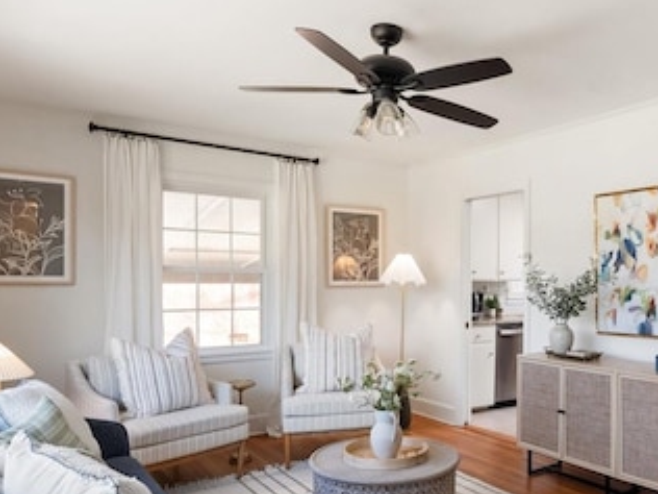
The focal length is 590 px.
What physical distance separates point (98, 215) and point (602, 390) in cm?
380

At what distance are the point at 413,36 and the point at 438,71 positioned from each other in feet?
1.55

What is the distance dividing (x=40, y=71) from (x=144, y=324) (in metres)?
1.82

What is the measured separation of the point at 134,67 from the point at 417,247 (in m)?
3.10

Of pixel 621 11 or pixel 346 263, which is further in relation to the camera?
pixel 346 263

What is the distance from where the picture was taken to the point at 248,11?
2897 mm

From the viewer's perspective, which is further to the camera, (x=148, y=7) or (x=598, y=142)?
(x=598, y=142)

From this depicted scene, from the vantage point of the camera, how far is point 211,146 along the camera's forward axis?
523 centimetres

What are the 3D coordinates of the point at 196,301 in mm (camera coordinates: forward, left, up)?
(5184, 1026, -467)

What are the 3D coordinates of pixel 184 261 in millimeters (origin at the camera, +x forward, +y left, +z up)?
(5183, 1111, -143)

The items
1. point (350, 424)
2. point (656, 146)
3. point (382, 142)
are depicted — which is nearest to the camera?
point (656, 146)

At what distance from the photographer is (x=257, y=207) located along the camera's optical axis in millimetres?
5452

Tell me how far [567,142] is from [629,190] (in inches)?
28.6

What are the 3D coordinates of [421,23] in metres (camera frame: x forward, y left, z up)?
(2.81, -0.45, 1.02)

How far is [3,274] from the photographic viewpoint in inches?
180

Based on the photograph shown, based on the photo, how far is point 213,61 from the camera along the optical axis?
11.8 feet

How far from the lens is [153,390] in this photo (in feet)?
13.6

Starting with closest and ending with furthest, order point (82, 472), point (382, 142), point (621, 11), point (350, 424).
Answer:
point (82, 472) → point (621, 11) → point (350, 424) → point (382, 142)

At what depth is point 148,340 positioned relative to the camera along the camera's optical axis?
483cm

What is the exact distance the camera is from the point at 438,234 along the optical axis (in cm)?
567

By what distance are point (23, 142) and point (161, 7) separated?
2.22 meters

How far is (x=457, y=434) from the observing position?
4.95m
